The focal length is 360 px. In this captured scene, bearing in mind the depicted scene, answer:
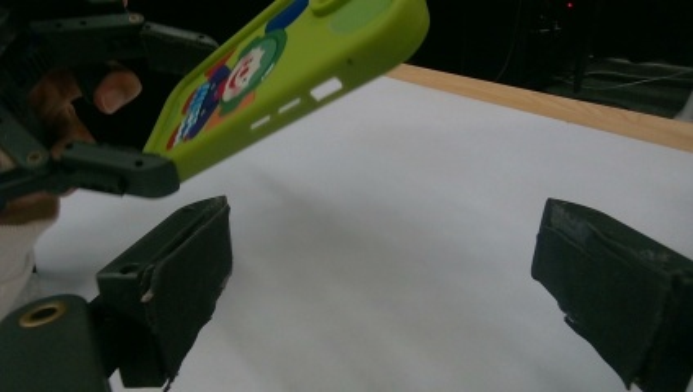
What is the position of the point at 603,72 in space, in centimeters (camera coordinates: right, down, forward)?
(128.9, -61.2, 176.0)

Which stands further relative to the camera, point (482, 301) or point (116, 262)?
point (482, 301)

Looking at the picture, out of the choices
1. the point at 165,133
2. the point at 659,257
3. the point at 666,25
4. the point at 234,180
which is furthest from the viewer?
the point at 666,25

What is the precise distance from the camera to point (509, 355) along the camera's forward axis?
0.211 metres

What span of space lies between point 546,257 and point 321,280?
8.18 inches

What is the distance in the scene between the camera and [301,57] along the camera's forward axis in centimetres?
12.1

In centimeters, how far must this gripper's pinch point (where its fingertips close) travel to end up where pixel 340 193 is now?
24.3

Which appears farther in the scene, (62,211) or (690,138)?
(62,211)

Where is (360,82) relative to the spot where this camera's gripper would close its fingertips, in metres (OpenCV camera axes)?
(-0.004, -0.041, -0.003)

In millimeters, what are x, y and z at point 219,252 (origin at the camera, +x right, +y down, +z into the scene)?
(-30, 14, 84)

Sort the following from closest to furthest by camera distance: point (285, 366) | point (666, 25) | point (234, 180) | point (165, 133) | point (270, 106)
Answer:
point (270, 106) < point (165, 133) < point (285, 366) < point (234, 180) < point (666, 25)

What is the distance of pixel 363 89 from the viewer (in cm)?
54.3

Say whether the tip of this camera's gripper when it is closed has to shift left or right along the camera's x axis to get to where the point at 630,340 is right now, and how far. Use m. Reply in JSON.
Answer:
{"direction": "right", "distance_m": 0.043}

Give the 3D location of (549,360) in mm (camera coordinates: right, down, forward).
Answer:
(118, 96, 204)

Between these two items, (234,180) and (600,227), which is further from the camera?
(234,180)

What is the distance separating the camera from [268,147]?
44.9 centimetres

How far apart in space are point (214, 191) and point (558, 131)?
0.377 metres

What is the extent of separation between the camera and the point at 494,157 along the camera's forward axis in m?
0.360

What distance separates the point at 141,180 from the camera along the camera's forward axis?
5.66 inches

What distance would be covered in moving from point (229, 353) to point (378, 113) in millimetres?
340

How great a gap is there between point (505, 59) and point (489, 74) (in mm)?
89

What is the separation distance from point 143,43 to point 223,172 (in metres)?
0.243

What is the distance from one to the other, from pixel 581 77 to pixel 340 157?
146.7 centimetres

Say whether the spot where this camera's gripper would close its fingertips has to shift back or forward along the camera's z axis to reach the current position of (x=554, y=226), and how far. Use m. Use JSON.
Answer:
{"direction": "back", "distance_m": 0.028}

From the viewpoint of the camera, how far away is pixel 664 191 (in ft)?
0.947

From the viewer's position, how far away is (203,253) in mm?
77

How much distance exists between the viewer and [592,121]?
412 mm
